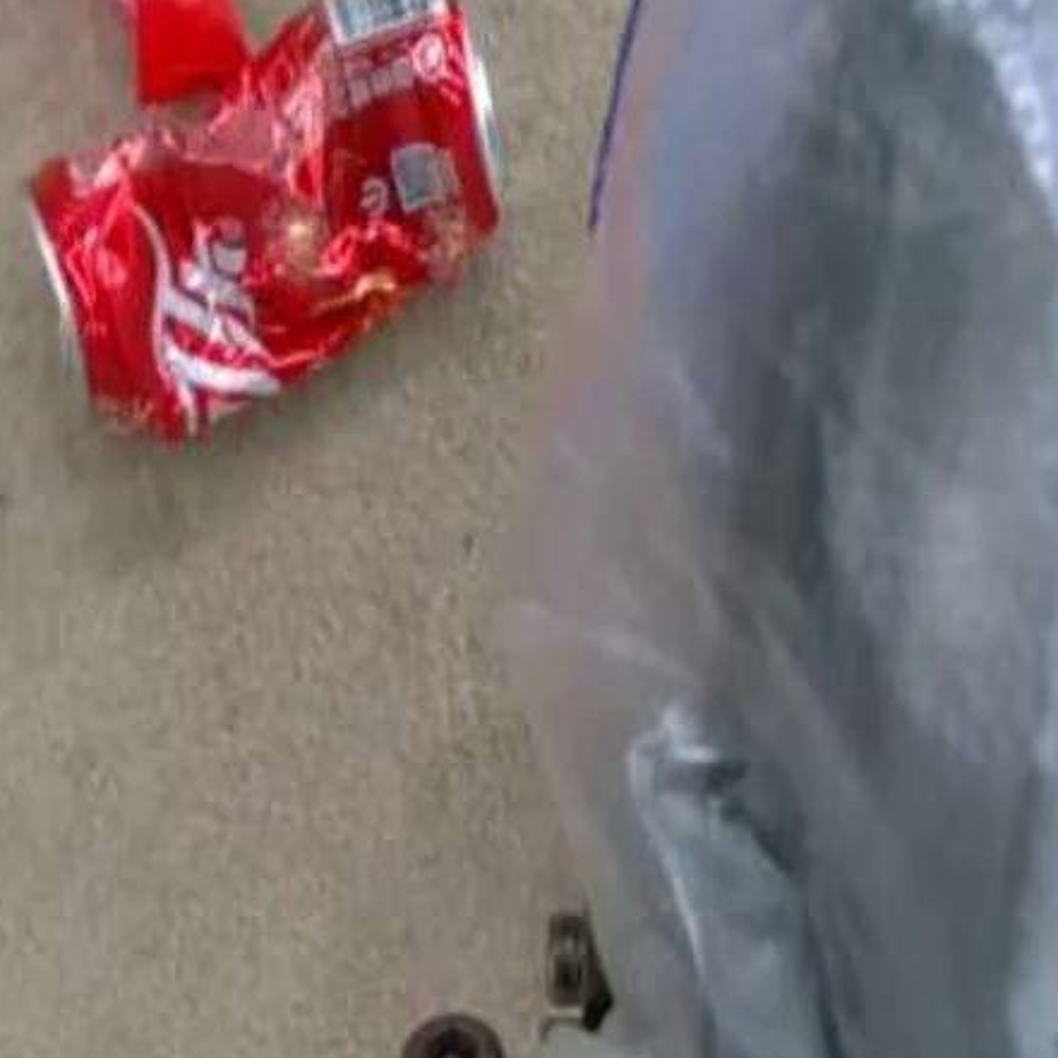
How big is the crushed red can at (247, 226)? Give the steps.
Physical size ≈ 12.7 cm
Endpoints: (72, 334), (487, 80)
Apparent size = √((487 − 72)² + (334 − 80)²) = 487 px
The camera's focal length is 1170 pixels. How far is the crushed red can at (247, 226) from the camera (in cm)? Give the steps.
Distance = focal length × physical size / apparent size = 1170 × 12.7 / 487 = 30.5 cm
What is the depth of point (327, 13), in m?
0.330
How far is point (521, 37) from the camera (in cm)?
39.3
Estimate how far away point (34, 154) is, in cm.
33.3
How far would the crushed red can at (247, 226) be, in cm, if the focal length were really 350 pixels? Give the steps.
Distance = focal length × physical size / apparent size = 350 × 12.7 / 487 = 9.1 cm
